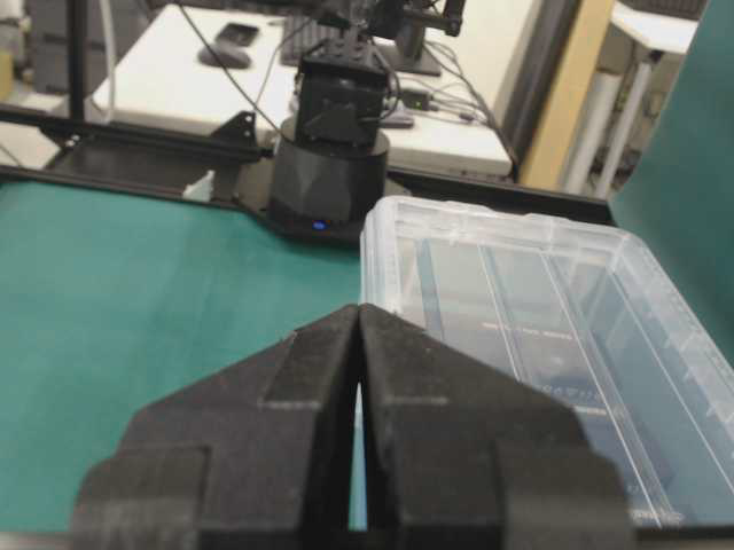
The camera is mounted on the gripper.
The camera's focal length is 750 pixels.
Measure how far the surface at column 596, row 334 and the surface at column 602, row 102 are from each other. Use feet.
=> Looks like 8.3 feet.
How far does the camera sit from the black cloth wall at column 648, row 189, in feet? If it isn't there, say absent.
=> absent
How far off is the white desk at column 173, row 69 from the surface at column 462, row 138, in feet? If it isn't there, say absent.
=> 1.6 feet
